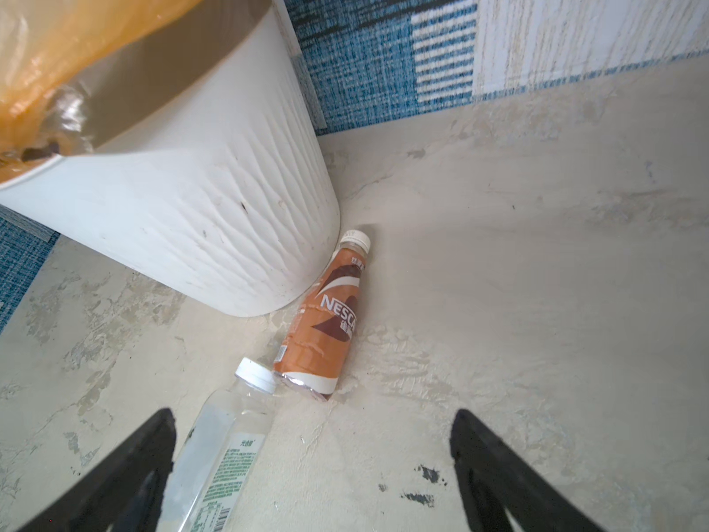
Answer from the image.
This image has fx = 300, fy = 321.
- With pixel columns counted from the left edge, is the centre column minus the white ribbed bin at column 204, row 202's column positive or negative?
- Positive
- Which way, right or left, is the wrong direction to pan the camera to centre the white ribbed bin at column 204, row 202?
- Right
